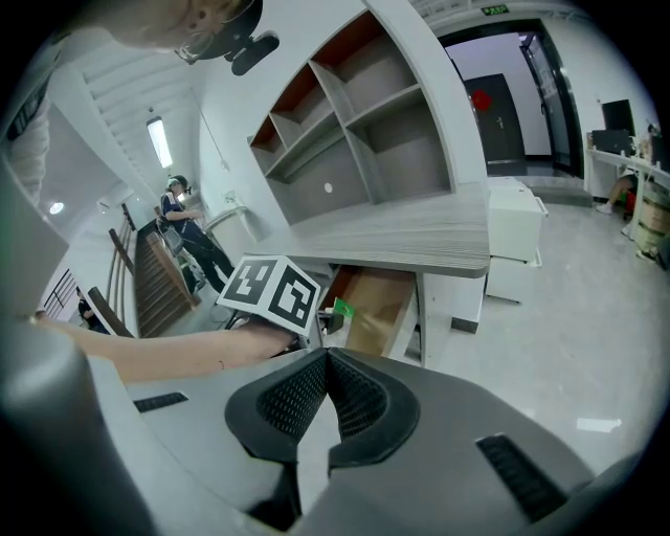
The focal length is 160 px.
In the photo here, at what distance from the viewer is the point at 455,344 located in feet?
2.100

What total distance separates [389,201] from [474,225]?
13.43 inches

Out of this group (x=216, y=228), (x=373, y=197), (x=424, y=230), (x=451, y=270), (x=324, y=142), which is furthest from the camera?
(x=216, y=228)

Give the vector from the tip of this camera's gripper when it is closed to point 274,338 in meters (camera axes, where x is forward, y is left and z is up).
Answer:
(0.043, 0.053, -0.019)

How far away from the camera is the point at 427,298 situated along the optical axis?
24.6cm

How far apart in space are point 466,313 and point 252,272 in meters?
0.869

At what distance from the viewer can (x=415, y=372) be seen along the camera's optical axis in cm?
6.4

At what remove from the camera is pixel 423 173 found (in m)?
0.427

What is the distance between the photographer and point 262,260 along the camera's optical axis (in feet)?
0.534

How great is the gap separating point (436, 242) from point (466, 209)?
127 mm

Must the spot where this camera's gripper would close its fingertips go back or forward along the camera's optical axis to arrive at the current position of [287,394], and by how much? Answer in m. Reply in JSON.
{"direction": "back", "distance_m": 0.044}

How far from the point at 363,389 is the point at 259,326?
0.124m

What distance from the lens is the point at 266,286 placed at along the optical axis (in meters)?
0.138

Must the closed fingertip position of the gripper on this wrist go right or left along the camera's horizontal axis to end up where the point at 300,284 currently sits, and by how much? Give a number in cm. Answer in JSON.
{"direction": "left", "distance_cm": 2.8}

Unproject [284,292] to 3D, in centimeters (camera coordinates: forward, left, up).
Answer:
(14.8, 4.8, -2.3)

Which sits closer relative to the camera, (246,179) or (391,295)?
(391,295)

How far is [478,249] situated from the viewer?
0.132 meters

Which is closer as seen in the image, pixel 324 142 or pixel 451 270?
pixel 451 270

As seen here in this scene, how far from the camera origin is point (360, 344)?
0.950 ft

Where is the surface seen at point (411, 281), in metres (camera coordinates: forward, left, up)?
(0.240, -0.127, -0.020)

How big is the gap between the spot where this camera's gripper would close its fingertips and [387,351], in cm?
14.2

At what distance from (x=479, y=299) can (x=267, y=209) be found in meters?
1.558

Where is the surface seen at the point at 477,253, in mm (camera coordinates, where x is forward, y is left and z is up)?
(128, -147, 15)

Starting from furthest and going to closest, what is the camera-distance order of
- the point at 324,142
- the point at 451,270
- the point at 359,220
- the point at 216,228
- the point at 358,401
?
the point at 216,228
the point at 324,142
the point at 359,220
the point at 451,270
the point at 358,401

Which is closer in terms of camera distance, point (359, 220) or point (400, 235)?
point (400, 235)

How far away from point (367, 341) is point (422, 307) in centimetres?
12.0

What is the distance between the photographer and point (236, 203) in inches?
62.52
